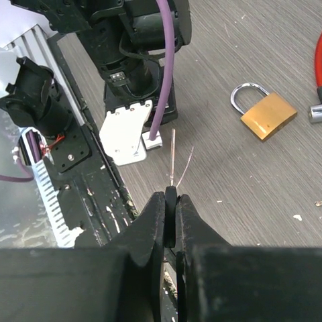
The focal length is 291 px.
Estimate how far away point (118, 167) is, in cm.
48.8
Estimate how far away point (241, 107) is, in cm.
46.3
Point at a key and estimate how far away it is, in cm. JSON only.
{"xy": [170, 209], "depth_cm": 12.0}
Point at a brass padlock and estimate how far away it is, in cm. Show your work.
Position in the image: (267, 113)
Edges: (243, 123), (274, 92)
Size in the image = sqrt((274 - 243)^2 + (123 - 92)^2) = 44 px
True size: about 6.7 cm
Distance from the camera = focal length * true size / size in the image = 291 * 6.7 / 44 = 44.3 cm
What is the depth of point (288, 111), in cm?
42.1
